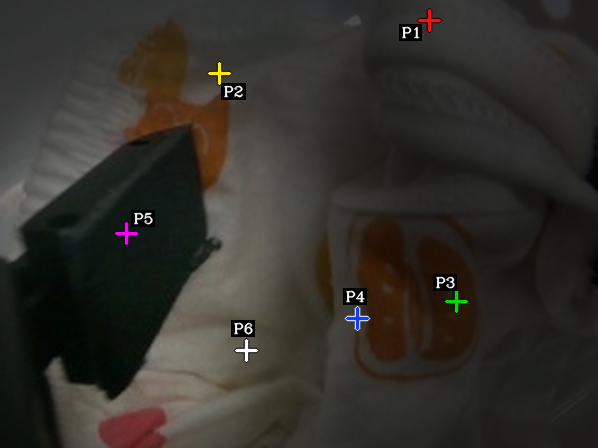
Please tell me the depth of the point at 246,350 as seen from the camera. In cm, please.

about 10.7 centimeters

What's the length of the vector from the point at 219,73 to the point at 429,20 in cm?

about 4.6 centimeters

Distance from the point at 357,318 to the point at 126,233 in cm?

about 3.4 centimeters

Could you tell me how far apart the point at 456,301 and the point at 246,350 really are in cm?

about 5.1 centimeters

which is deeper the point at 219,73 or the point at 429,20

the point at 219,73

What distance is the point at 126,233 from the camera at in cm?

about 7.3 centimeters

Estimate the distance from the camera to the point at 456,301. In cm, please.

about 6.9 centimeters

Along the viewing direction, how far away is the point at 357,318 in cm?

about 7.4 centimeters

